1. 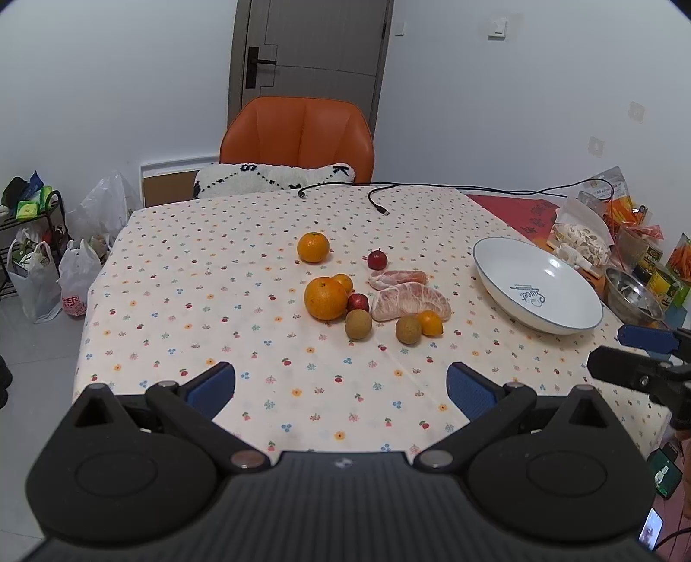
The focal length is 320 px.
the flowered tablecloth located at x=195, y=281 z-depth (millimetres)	336
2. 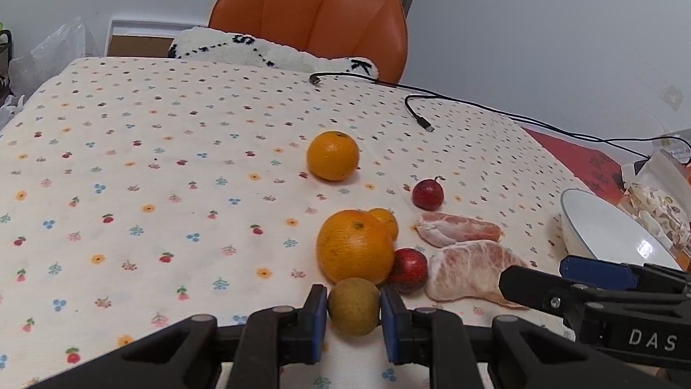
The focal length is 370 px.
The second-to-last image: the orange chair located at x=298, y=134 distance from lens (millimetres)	948
